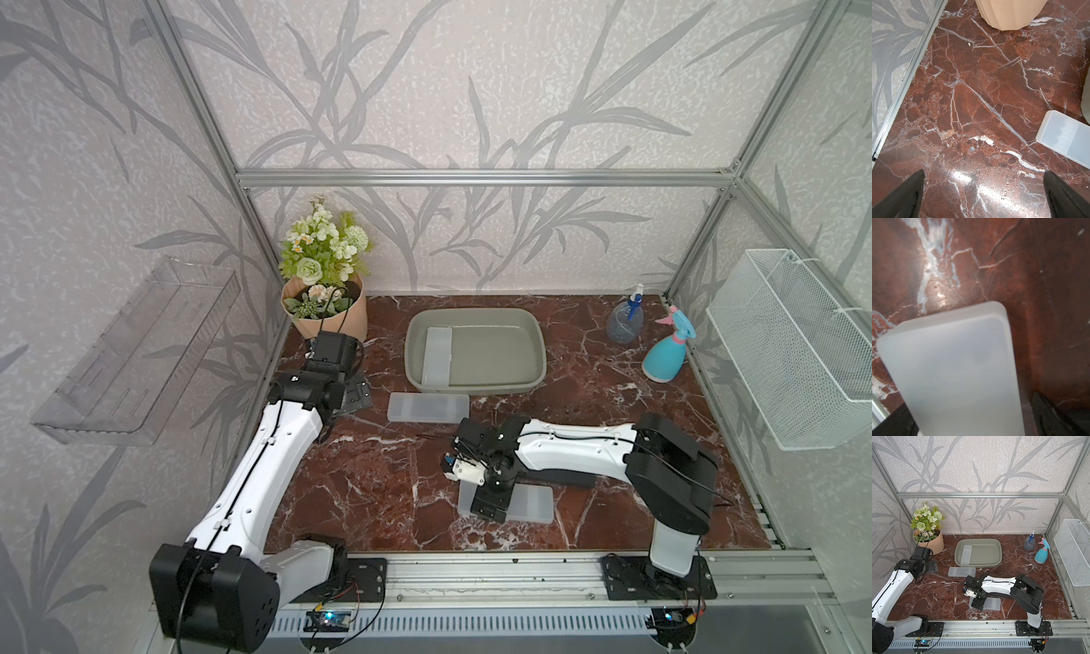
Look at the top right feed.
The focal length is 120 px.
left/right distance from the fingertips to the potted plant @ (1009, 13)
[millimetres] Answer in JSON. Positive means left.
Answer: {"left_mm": -49}
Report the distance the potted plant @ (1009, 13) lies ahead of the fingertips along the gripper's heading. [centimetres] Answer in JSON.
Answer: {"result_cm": 21.3}
